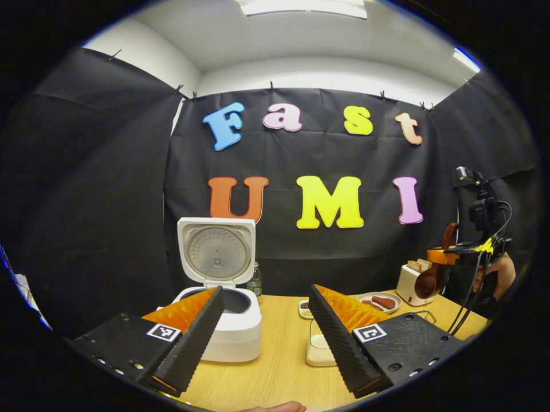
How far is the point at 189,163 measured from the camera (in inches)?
35.64

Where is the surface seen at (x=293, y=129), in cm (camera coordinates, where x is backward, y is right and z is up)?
(-91.4, 9.9, 47.2)

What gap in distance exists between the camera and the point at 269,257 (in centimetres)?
83.4

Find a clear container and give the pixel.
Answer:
[319, 343]

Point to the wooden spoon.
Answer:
(425,281)

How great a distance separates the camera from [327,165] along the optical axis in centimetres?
88.0

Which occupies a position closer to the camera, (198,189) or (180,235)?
(180,235)

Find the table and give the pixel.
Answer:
(275, 366)

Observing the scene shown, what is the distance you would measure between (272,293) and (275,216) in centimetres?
43.7

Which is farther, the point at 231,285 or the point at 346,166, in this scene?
the point at 346,166

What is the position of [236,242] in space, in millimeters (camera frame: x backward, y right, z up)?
(-513, -112, -122)

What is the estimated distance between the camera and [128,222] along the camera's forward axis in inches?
25.21

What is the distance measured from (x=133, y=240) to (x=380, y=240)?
3.914 feet

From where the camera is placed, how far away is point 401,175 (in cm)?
81.4

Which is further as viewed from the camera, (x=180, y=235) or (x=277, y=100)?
(x=277, y=100)

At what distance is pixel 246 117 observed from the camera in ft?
3.091

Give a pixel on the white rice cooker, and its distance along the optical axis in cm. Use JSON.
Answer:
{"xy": [229, 326], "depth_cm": 25.1}

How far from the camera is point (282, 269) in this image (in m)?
0.823

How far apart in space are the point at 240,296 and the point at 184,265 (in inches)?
7.96

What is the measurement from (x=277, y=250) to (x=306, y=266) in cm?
16.9

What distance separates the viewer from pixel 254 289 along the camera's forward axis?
2.065 ft
